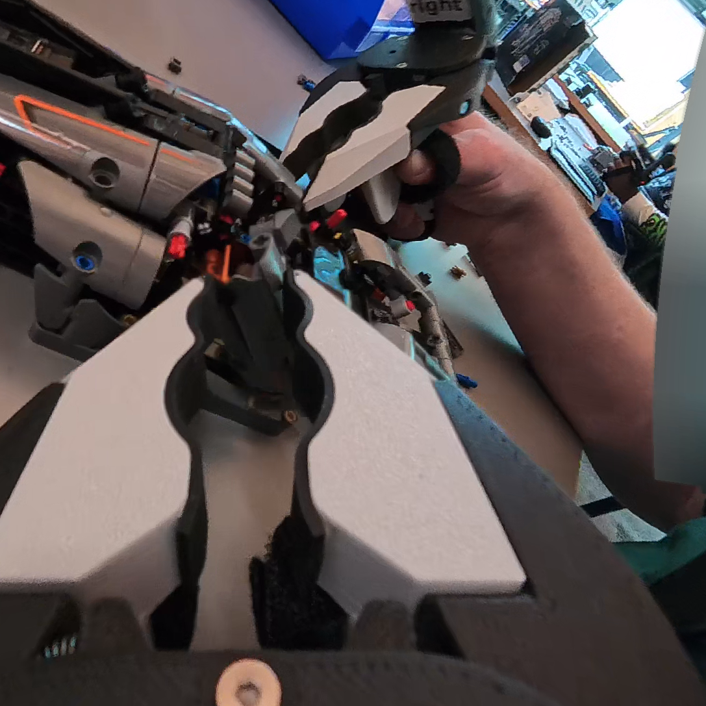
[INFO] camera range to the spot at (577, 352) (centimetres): 40.5
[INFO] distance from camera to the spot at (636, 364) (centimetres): 39.9
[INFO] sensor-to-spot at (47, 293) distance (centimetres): 13.9
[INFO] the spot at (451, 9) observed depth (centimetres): 30.9
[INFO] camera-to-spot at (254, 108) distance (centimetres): 34.9
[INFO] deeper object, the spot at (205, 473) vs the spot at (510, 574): spot at (205, 473)
